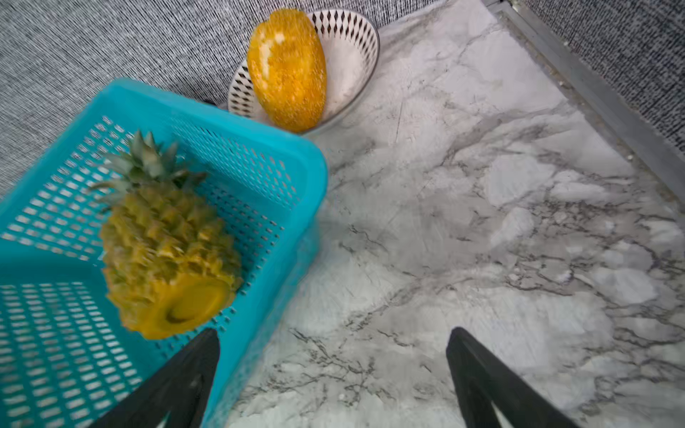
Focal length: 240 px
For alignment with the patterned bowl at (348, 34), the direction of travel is right.
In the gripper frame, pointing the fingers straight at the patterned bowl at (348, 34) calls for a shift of 0.016 meters right and 0.137 meters up.
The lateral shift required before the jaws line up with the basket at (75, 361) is 0.220 meters left.
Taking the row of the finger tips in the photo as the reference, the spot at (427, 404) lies below it.
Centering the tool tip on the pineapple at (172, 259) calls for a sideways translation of 0.117 meters left.
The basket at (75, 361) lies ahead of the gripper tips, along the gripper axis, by 0.062 meters.
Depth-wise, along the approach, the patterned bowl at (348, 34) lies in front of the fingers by 0.312 meters.
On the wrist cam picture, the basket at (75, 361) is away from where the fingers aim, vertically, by 0.112 meters down.
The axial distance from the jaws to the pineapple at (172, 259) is 0.075 meters.
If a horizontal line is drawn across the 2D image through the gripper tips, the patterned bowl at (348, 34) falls above it.
